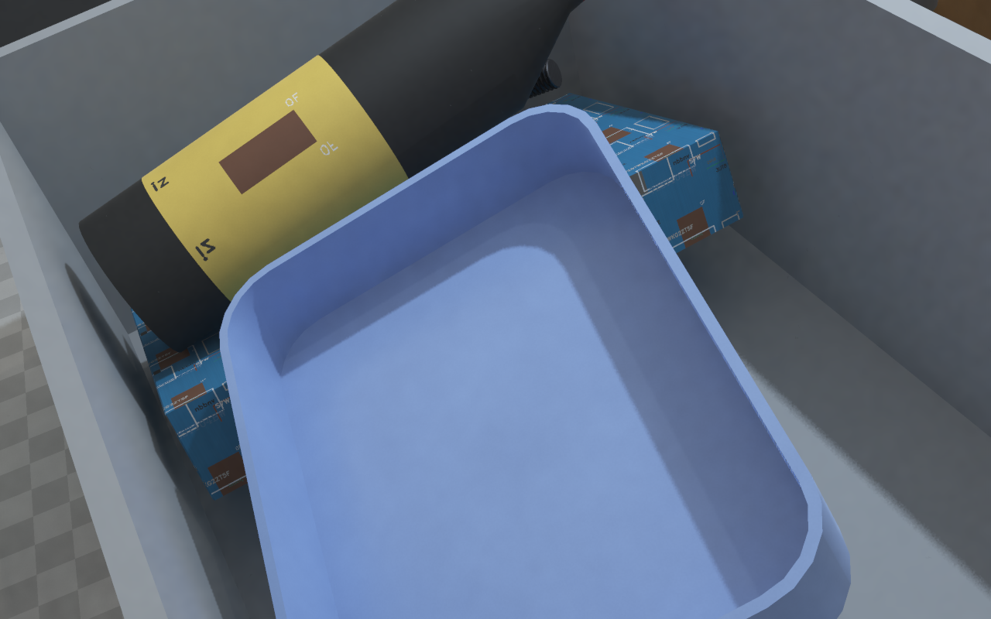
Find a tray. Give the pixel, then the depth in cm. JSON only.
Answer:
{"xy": [515, 409], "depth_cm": 50.8}

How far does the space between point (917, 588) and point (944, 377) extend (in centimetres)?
12.2

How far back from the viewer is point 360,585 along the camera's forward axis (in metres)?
0.49

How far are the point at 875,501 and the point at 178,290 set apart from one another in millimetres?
371

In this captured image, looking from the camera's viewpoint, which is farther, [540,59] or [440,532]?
[540,59]

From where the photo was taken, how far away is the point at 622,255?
0.53 m

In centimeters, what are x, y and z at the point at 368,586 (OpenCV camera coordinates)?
(-5.4, 11.7, 49.3)

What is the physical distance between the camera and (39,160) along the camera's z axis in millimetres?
713

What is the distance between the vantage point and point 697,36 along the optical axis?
0.68 meters

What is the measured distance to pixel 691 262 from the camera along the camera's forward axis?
0.74 meters

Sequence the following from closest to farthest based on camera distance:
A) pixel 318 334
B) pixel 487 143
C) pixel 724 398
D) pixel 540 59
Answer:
pixel 724 398
pixel 487 143
pixel 318 334
pixel 540 59

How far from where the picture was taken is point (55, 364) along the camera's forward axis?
1.510ft

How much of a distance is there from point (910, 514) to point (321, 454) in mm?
293

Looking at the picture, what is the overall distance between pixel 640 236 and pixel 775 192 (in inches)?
7.43

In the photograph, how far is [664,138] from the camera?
668mm

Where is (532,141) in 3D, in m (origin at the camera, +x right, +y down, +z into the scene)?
(0.017, -0.079, 0.549)

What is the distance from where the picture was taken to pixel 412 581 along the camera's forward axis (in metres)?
0.48

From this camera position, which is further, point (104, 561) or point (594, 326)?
point (104, 561)
